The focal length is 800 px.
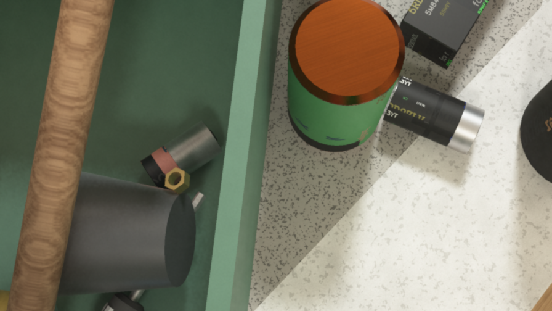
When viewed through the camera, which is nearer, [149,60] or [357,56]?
[357,56]

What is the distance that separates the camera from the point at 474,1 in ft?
1.78

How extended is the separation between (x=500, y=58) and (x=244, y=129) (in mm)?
263

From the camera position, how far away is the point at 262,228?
546mm

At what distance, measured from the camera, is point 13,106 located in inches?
22.21

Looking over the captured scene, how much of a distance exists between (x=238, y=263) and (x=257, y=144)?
8.5 cm

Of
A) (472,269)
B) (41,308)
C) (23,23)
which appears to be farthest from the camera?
(23,23)

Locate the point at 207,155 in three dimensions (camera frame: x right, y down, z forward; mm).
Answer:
(-46, 0, 535)

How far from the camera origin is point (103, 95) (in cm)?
56.5

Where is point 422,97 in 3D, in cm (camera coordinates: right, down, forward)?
(9.8, -3.9, 53.2)

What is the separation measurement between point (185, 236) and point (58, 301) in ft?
0.37

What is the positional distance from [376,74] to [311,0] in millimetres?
160

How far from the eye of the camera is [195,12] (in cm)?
57.9

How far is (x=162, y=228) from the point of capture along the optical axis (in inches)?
17.86

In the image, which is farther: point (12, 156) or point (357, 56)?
point (12, 156)

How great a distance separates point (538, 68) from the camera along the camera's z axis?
0.57 metres

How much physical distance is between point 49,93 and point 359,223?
0.24m

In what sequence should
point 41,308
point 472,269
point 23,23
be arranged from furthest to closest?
point 23,23 → point 472,269 → point 41,308

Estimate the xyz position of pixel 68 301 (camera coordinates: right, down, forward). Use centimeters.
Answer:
(-13.9, 9.8, 53.3)

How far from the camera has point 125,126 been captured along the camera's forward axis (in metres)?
0.56

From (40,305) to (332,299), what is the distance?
19.8cm

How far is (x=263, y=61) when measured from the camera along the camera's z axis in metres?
0.43
